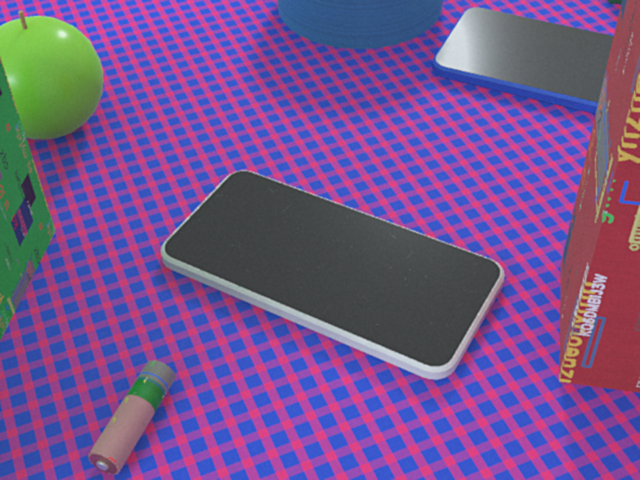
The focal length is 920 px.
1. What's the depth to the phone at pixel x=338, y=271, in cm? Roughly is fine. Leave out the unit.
44
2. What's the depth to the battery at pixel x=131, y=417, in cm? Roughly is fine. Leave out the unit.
38
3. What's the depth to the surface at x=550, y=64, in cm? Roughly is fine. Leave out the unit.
56
